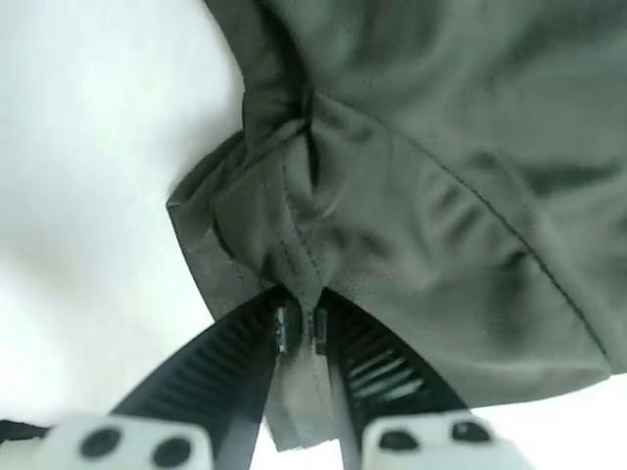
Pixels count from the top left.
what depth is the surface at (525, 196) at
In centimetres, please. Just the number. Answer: 14
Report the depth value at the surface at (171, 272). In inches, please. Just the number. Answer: 6
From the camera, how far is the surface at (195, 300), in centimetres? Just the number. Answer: 15
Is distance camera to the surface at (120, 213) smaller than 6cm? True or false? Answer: False.
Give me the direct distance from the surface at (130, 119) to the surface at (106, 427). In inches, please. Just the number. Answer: 3
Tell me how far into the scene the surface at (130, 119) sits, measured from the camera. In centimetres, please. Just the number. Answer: 13
